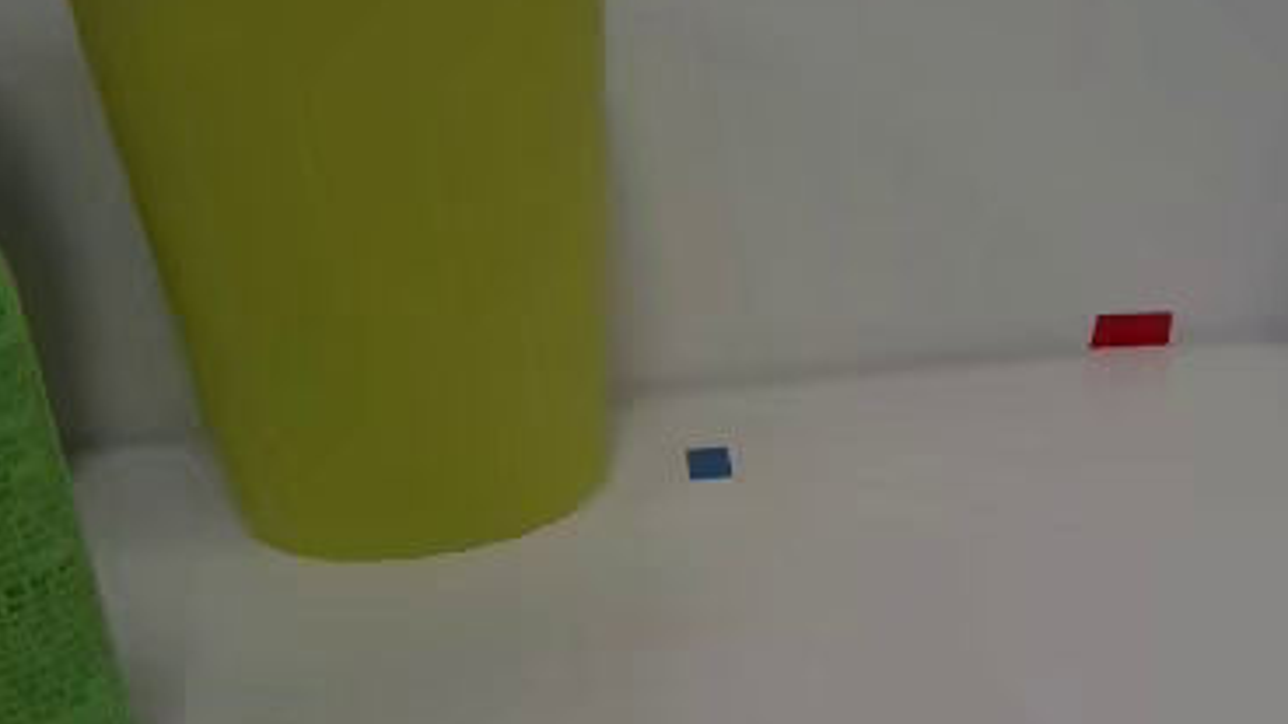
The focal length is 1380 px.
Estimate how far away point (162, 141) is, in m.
0.467
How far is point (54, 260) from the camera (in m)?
0.626
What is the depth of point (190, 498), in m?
0.596
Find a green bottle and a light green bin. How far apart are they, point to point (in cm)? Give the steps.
Green bottle: pixel (26, 575), depth ≈ 33.6 cm
Light green bin: pixel (362, 232), depth ≈ 47.1 cm
Offset across the image ≈ 12.2 cm
Depth offset = 47.1 - 33.6 = 13.5 cm
Straight-line distance = sqrt(offset across the image^2 + depth offset^2) = sqrt(12.2^2 + 13.5^2) = 18.2 cm
